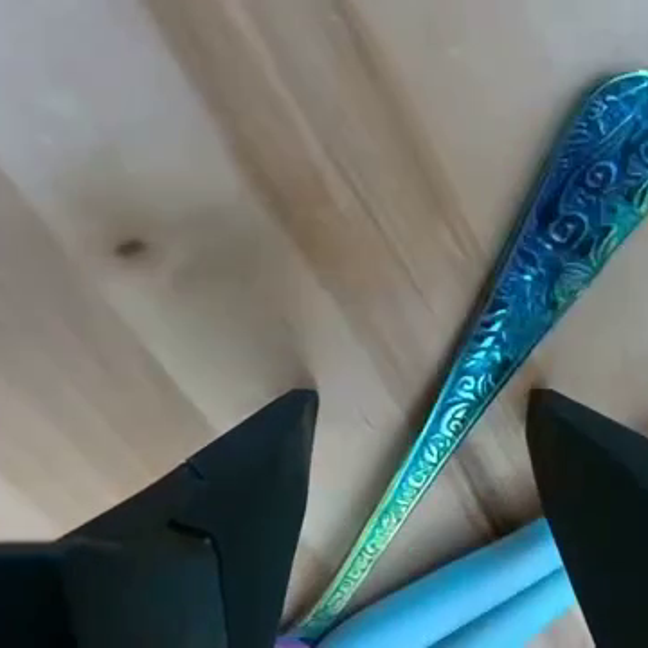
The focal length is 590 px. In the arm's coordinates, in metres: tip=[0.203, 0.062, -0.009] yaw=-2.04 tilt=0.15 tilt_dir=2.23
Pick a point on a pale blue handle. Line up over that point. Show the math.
Pale blue handle: pixel (461, 603)
Where the gripper would land: (433, 424)
Error right in the image ≈ 0.008 m
Error up in the image ≈ -0.042 m
Image right, in the arm's axes = (cos(yaw), sin(yaw)) = (cos(-2.04), sin(-2.04)) = (-0.452, -0.892)
Image up, in the arm's axes = (-sin(yaw), cos(yaw)) = (0.892, -0.452)
Move = error right × image right + error up × image up = 0.008 × (-0.452, -0.892) + (-0.042) × (0.892, -0.452) = (-0.041, 0.012) m
Target = tip + move = (0.203, 0.062) + (-0.041, 0.012) = (0.162, 0.074) m
Distance to move = √((-0.041)² + 0.012²) = 0.043 m
Lined up before moving (within 0.02 m)? 0.043 ≥ 0.02, so no
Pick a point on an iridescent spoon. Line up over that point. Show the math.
Iridescent spoon: pixel (542, 308)
Where the gripper would land: (433, 424)
Error right in the image ≈ 0.016 m
Error up in the image ≈ 0.025 m
Image right, in the arm's axes = (cos(yaw), sin(yaw)) = (cos(-2.04), sin(-2.04)) = (-0.452, -0.892)
Image up, in the arm's axes = (-sin(yaw), cos(yaw)) = (0.892, -0.452)
Move = error right × image right + error up × image up = 0.016 × (-0.452, -0.892) + 0.025 × (0.892, -0.452) = (0.015, -0.026) m
Target = tip + move = (0.203, 0.062) + (0.015, -0.026) = (0.218, 0.036) m
Distance to move = √(0.015² + (-0.026)²) = 0.030 m
Lined up before moving (within 0.02 m)? 0.030 ≥ 0.02, so no
